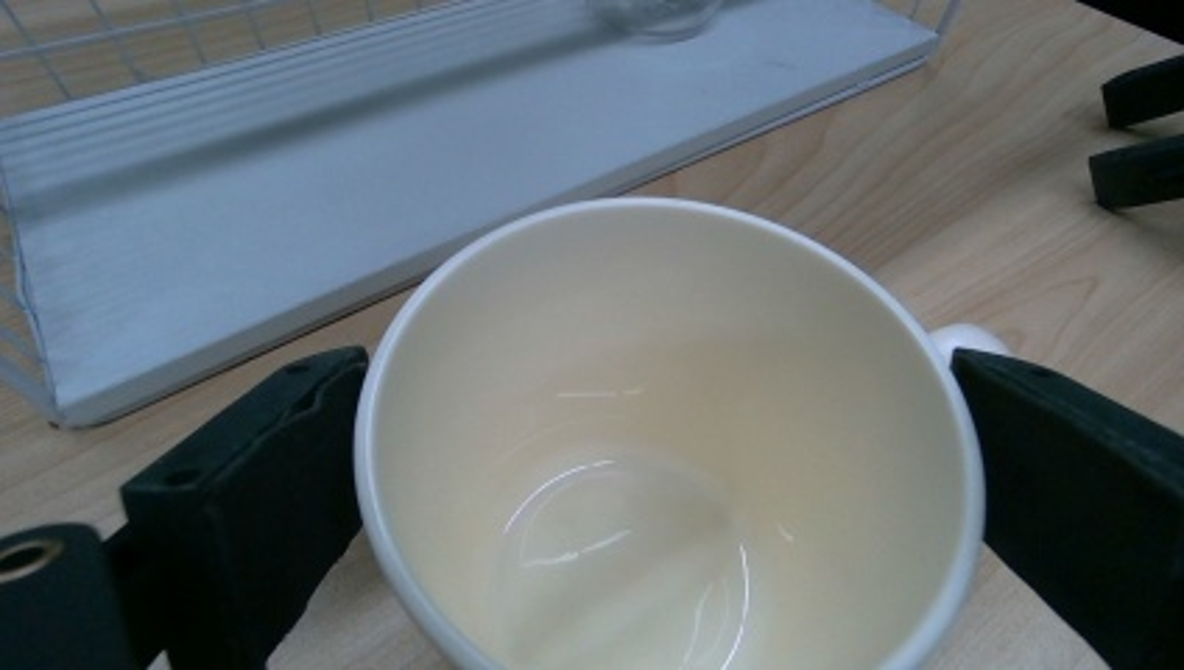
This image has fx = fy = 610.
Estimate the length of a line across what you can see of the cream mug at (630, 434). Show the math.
True span ≈ 7.9 cm
Endpoints: (356, 434), (973, 434)
Apparent span = 973 - 356 = 617 px
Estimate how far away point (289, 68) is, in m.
0.261
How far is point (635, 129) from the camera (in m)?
0.245
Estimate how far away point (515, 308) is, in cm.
10.0
